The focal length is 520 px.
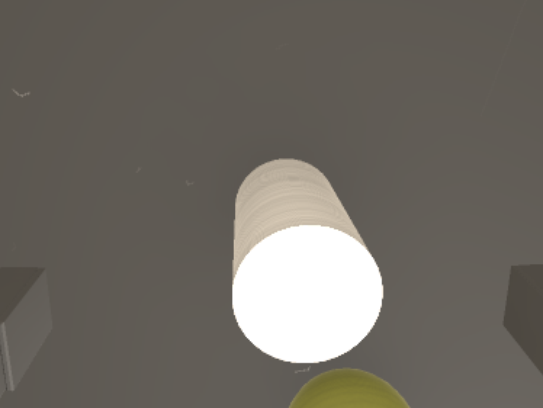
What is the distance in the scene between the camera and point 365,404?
0.484 feet

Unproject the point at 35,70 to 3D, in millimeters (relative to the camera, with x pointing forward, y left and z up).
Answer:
(140, 66, 37)

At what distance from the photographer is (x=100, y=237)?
15.7 centimetres

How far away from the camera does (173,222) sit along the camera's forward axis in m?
0.157

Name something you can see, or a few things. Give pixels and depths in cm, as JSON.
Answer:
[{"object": "cylinder", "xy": [299, 266], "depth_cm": 10.4}]

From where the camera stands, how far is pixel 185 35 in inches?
5.48

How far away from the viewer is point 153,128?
0.147 m

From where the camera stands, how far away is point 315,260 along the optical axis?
0.341 feet

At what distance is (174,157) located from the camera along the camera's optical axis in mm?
150

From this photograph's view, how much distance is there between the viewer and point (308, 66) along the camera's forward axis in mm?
144
